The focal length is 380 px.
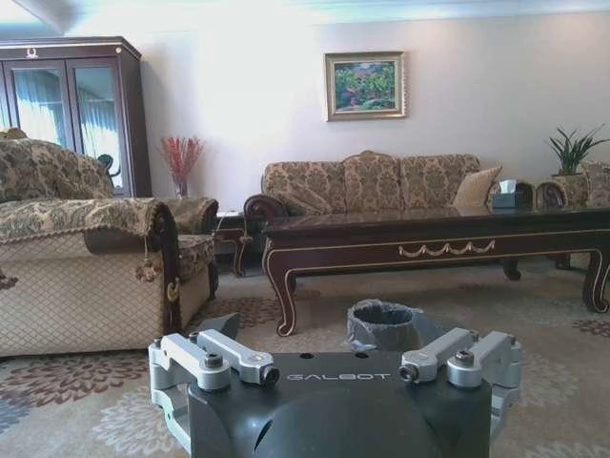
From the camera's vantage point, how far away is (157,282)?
59.99 inches

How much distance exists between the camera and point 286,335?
1719 mm

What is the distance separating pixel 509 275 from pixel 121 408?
7.669 ft

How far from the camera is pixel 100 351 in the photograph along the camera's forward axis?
1623 mm

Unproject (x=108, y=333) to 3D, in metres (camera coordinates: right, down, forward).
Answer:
(-0.794, 0.400, 1.498)

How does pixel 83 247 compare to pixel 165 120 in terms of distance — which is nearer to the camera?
pixel 83 247

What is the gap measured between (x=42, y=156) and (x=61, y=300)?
70.5cm

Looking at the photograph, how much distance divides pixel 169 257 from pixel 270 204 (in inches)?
52.97

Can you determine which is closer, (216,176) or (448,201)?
(448,201)

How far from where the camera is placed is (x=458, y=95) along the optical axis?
12.083 feet

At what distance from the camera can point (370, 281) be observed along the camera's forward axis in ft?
8.696

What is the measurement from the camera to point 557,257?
8.742 ft

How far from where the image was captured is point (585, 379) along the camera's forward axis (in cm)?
119.5

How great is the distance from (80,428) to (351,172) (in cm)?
285.0

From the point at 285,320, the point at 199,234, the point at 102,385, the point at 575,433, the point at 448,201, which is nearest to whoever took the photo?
the point at 575,433

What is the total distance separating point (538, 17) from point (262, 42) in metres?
2.710

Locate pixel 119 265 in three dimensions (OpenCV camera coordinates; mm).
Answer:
(-730, 124, 1464)

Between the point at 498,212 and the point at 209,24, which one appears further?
the point at 209,24

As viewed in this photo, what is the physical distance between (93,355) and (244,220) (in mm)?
1522

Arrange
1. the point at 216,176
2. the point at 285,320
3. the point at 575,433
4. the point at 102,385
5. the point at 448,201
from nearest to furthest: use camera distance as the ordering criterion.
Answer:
the point at 575,433 < the point at 102,385 < the point at 285,320 < the point at 448,201 < the point at 216,176

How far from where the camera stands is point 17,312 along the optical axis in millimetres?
1476

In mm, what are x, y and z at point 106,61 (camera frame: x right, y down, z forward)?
(-1688, -1458, 3146)

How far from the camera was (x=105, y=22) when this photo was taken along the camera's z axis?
138.21 inches
